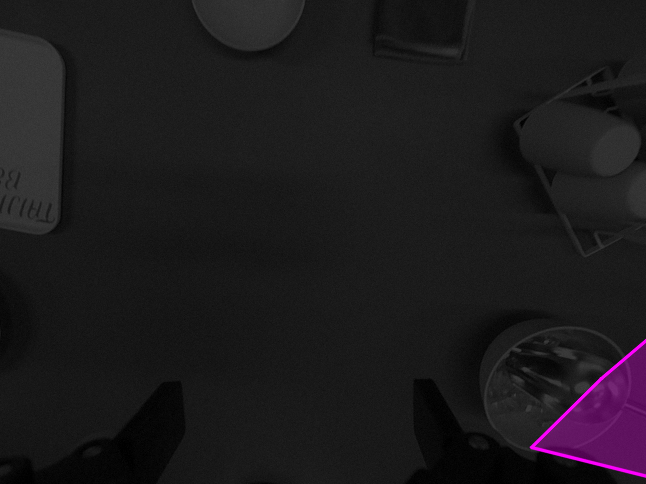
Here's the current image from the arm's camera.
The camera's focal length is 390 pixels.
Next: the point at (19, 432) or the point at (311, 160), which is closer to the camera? the point at (311, 160)
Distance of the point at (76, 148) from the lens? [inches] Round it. 21 inches
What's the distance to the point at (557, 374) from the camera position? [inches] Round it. 21 inches
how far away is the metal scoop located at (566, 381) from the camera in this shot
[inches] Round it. 21 inches
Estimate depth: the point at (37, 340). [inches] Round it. 24 inches
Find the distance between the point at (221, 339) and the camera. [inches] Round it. 24 inches
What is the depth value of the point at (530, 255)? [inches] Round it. 23 inches
